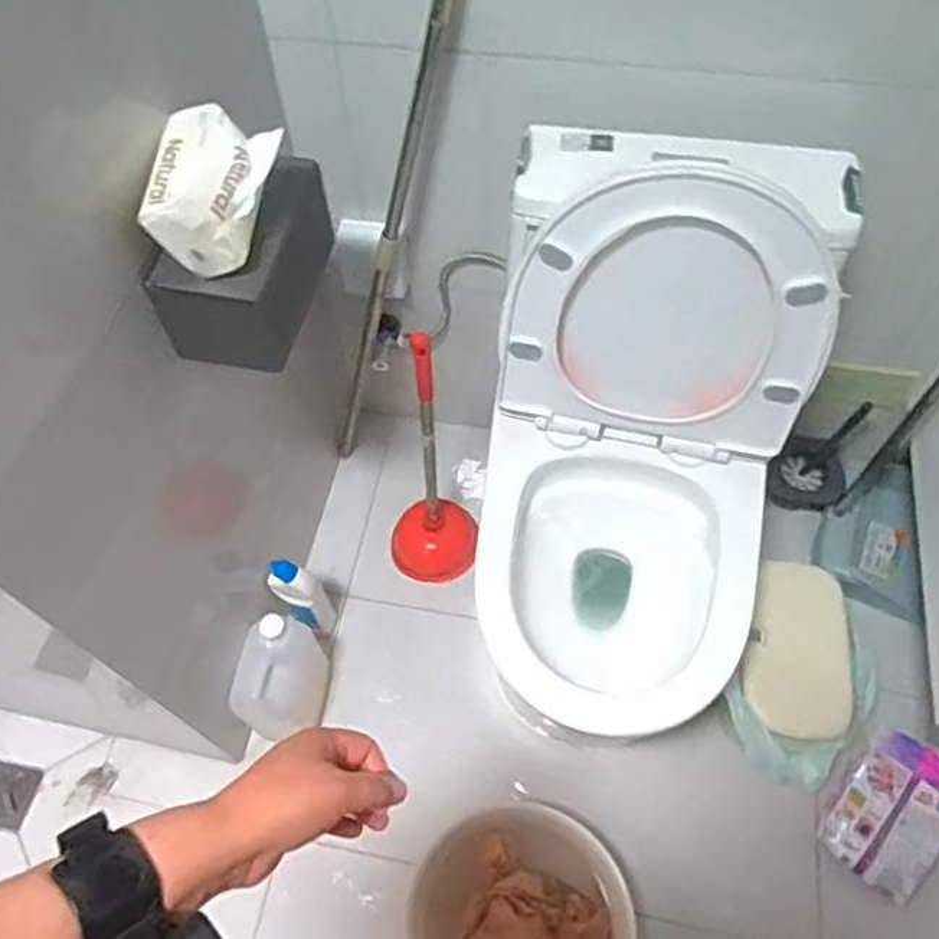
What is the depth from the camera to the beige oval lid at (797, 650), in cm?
118.1
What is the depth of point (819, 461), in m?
1.307
